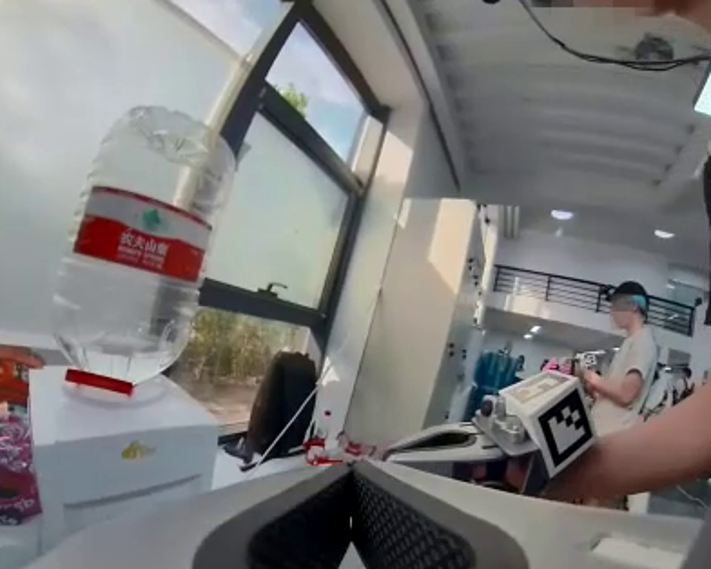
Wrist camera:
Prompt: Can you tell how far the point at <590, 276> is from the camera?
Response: Depth: 15.8 feet.

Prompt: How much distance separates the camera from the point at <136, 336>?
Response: About 1.1 feet.

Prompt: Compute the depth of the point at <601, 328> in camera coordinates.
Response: Approximately 14.8 feet.

